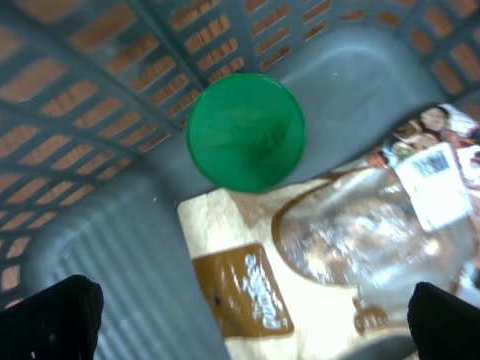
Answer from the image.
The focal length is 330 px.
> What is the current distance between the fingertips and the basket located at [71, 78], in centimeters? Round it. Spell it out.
Twelve centimetres
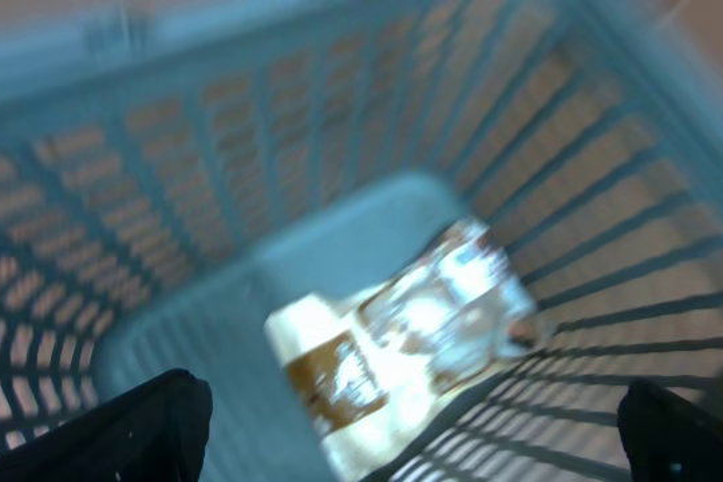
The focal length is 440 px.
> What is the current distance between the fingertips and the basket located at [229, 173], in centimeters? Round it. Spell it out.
Twenty-four centimetres
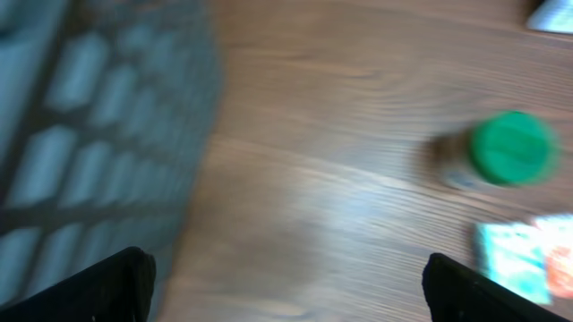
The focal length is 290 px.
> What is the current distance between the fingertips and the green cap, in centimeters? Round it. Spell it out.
Twenty-five centimetres
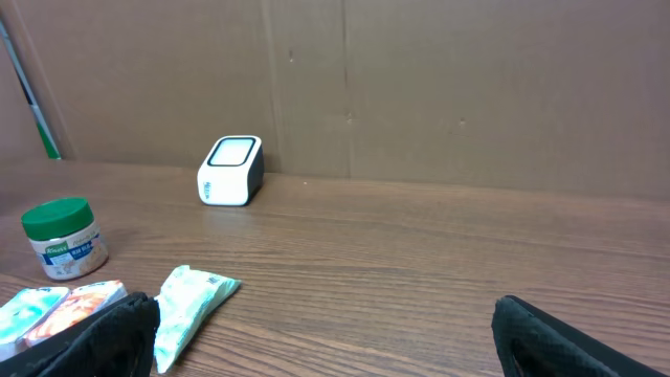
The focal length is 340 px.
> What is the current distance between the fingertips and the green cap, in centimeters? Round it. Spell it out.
Forty-three centimetres
